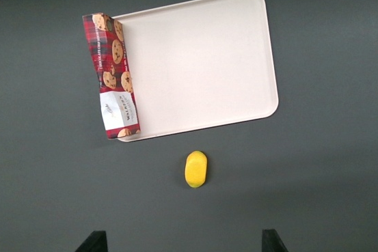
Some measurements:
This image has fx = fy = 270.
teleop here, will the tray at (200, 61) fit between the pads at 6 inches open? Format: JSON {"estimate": false}
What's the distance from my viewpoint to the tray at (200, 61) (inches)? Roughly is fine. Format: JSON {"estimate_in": 23}
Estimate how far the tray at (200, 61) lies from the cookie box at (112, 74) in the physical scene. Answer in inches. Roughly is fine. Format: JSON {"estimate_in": 7}
